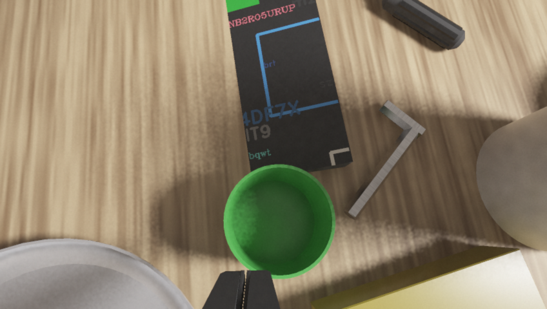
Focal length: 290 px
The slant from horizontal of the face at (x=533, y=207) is 88 deg.
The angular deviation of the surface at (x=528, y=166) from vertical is 2 deg.
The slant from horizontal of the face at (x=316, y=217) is 87 deg.
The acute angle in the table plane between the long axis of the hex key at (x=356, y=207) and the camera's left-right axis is 50 deg.
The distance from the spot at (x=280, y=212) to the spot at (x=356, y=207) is 3.7 cm.
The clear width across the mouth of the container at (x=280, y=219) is 3.9 cm.
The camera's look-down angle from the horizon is 75 deg.
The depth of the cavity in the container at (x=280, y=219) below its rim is 3.1 cm.
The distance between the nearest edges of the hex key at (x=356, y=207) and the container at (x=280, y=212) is 1.5 cm.
